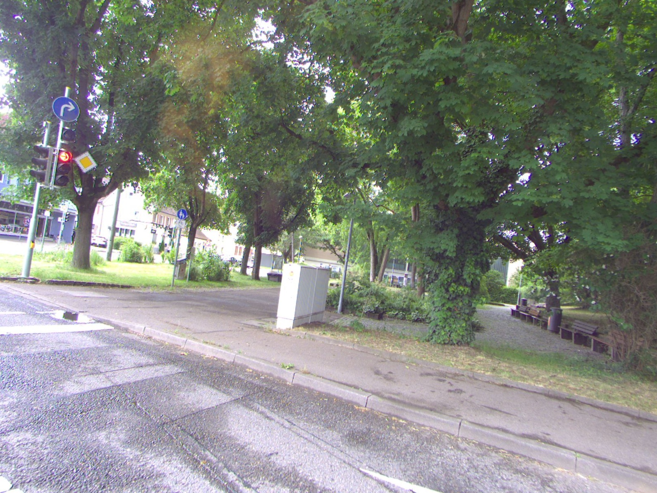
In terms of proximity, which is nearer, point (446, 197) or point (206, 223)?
point (446, 197)

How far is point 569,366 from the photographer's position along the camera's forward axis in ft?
27.4

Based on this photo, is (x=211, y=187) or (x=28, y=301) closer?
(x=28, y=301)

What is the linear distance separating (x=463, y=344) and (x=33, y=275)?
1136cm

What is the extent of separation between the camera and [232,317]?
9.62 metres

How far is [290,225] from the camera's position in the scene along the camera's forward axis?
1034 inches

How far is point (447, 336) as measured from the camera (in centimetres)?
849

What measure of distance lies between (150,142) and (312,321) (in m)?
9.76

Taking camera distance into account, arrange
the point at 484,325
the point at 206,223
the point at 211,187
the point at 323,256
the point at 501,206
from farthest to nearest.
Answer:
the point at 323,256, the point at 211,187, the point at 206,223, the point at 484,325, the point at 501,206

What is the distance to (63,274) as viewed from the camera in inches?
508

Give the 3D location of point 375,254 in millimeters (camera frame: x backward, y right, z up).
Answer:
(-42440, 4861, -818)

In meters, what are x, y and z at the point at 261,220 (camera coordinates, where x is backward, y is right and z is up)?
(-27.21, -4.52, 1.68)

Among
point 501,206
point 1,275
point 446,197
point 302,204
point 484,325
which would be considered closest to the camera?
point 446,197

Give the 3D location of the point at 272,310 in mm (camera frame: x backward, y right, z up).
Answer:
(-12603, -1775, -1943)

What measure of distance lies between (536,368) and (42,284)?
11924 mm

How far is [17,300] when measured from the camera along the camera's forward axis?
7.93 m

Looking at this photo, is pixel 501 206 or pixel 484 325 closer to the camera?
pixel 501 206

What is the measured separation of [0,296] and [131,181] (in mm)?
9772

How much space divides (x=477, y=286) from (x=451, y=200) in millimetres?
2602

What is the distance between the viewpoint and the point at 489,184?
837 centimetres

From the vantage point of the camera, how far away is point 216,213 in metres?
32.4

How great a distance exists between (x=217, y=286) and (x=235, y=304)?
6086mm

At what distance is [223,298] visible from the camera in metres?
14.0
